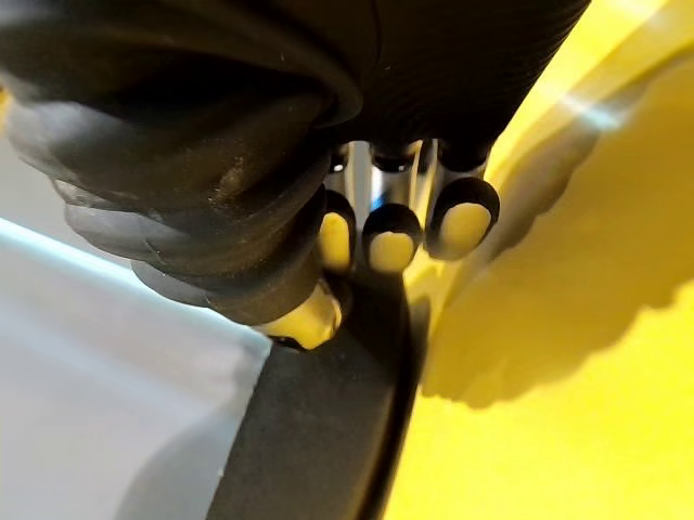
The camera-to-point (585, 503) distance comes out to 8.4 centimeters.
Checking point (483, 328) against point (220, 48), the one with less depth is point (220, 48).
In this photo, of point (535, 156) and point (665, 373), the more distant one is point (535, 156).
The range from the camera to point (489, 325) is 12.2 centimeters.
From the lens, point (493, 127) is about 8.5 centimeters away.
